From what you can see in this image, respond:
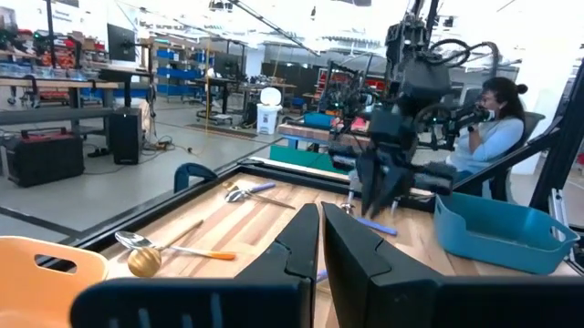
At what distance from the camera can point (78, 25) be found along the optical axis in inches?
151.17

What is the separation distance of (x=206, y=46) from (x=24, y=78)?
283.5 centimetres

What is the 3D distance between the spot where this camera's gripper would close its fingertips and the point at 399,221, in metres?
0.584

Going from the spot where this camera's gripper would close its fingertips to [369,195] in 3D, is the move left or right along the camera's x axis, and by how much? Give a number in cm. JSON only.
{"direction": "right", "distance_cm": 9.5}

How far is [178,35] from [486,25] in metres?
4.951

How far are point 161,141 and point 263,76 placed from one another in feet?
6.870

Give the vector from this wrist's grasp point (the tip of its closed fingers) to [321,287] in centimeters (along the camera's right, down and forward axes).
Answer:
(2.7, 14.5, 28.9)

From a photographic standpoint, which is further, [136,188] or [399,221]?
[136,188]

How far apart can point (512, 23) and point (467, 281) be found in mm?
5771

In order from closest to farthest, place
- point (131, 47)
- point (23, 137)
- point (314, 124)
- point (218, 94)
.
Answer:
point (314, 124)
point (23, 137)
point (131, 47)
point (218, 94)

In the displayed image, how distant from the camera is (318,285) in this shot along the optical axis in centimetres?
40.3

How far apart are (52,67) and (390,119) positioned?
160.31 inches

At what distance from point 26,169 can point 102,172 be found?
640 millimetres

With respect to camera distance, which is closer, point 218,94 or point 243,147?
point 243,147

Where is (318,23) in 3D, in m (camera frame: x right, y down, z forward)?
(0.418, -2.402, 4.930)

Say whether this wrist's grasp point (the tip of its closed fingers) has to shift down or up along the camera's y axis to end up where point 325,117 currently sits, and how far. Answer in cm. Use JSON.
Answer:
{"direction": "up", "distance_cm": 34.6}

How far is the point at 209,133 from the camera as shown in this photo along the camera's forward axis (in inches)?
212.65

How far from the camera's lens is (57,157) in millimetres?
2655

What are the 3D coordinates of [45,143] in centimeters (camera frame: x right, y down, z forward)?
(-216.6, -20.0, 254.3)

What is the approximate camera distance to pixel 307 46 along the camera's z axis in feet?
16.425

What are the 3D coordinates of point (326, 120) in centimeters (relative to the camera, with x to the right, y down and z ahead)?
(21.6, -30.6, 198.3)

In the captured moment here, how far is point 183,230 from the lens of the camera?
19.18 inches

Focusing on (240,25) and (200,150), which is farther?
(240,25)

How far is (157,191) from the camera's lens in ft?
8.931

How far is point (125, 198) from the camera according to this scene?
8.262ft

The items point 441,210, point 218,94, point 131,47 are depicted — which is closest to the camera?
point 441,210

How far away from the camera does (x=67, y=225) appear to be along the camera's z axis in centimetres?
200.4
